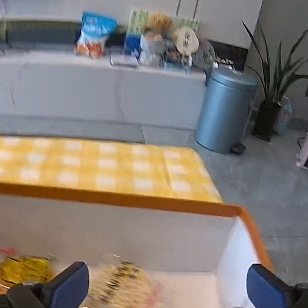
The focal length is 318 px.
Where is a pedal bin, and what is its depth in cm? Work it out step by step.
Pixel: (224, 111)
Edge pixels: (202, 105), (250, 114)
Span in the image = sqrt((250 - 202)**2 + (114 - 105)**2) = 49 px
True span ~ 24.8 cm
Distance = focal length * true span / span in the image = 318 * 24.8 / 49 = 160.9 cm
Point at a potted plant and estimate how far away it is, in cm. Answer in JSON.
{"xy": [275, 77], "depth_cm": 170.5}
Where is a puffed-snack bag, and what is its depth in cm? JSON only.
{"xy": [127, 285], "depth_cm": 32.5}
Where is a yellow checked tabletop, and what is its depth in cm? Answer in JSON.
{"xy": [46, 161], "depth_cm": 53.0}
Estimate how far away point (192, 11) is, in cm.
157.0
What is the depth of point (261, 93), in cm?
185.4
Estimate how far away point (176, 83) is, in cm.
156.1
